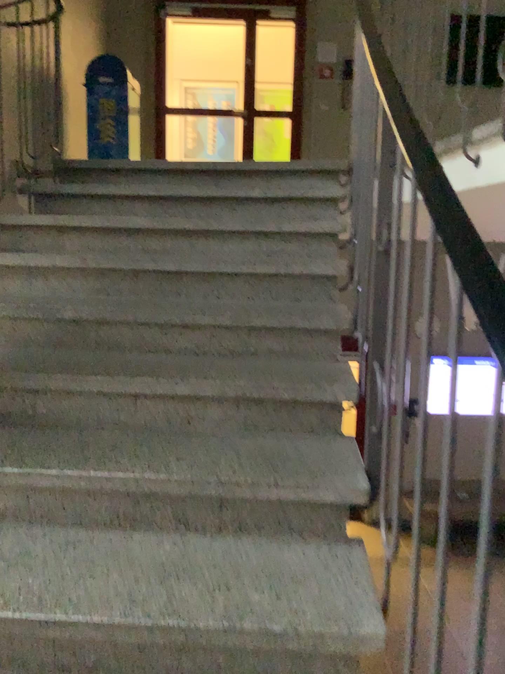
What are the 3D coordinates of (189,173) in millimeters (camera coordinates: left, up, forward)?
(306, 768, 2752)

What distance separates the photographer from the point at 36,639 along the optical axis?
1115 millimetres

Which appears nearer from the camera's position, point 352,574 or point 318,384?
point 352,574

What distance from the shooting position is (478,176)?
207cm

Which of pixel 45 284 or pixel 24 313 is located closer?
pixel 24 313

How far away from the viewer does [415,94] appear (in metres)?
2.51

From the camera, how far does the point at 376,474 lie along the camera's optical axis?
137 cm

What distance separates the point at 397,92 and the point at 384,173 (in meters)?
0.30

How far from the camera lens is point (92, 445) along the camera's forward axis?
1.54m

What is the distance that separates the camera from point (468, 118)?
2.11 m

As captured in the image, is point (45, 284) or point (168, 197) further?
point (168, 197)

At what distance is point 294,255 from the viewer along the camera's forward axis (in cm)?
236

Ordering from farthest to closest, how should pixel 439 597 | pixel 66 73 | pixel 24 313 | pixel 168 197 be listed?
pixel 66 73
pixel 168 197
pixel 24 313
pixel 439 597

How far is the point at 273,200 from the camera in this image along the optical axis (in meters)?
2.65

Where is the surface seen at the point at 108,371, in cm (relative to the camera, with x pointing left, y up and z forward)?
(47, -14, 183)

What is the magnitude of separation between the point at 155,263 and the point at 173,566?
136 cm

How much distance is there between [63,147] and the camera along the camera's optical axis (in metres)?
3.34

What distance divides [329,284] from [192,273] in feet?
1.85

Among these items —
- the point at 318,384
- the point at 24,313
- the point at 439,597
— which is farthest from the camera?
the point at 24,313

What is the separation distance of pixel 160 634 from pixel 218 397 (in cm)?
67

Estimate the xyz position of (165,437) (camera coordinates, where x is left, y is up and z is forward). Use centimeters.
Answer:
(25, -31, 161)

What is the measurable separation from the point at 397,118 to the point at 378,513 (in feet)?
3.06

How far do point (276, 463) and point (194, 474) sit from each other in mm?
218
